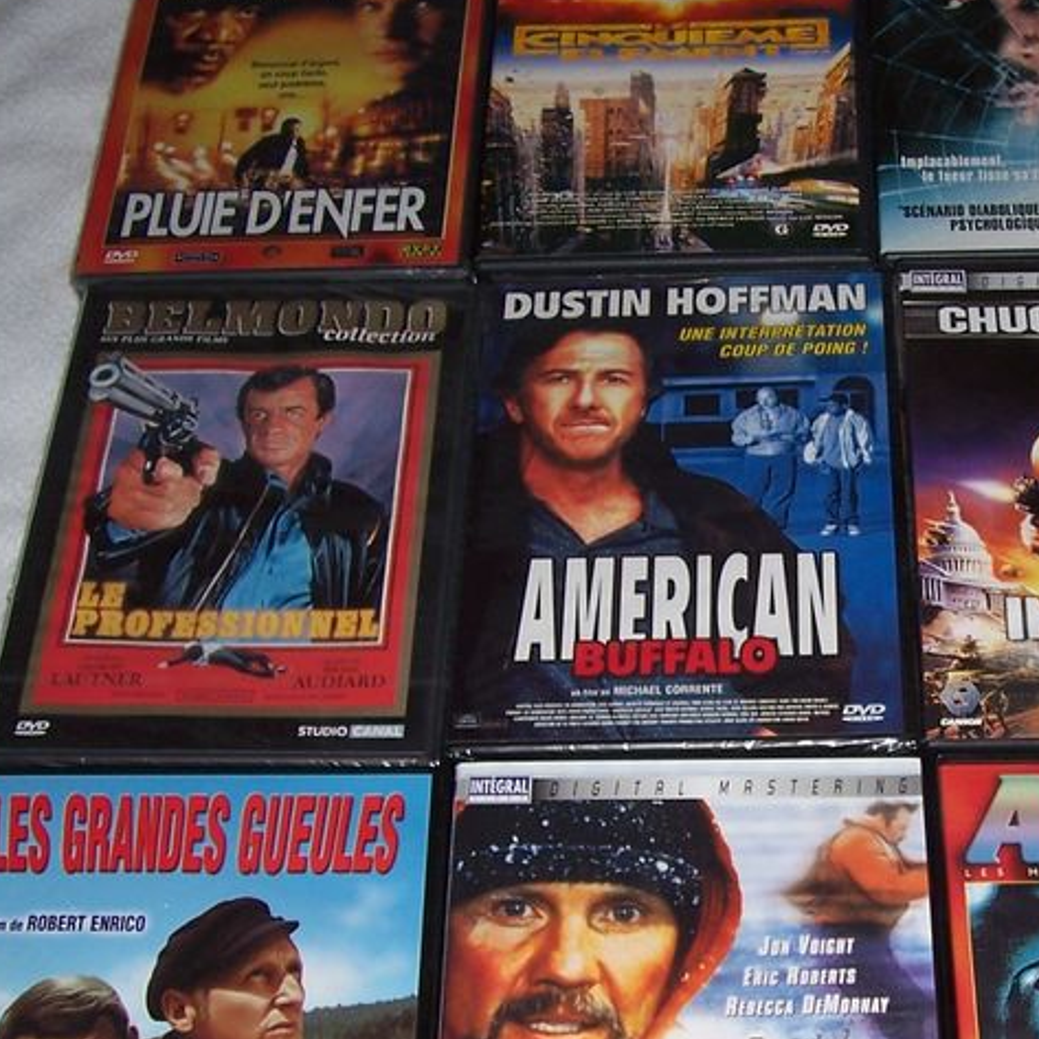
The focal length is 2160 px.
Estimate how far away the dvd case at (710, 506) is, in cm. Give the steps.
Endpoints: (680, 270), (680, 742)
Actual size ≈ 15.1 cm
Apparent size = 742 - 270 = 472 px
Distance from the camera = focal length * actual size / apparent size = 2160 * 15.1 / 472 = 69.1 cm
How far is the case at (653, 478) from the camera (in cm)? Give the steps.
Endpoints: (680, 271), (680, 742)
Actual size ≈ 15.1 cm
Apparent size = 742 - 271 = 471 px
Distance from the camera = focal length * actual size / apparent size = 2160 * 15.1 / 471 = 69.2 cm
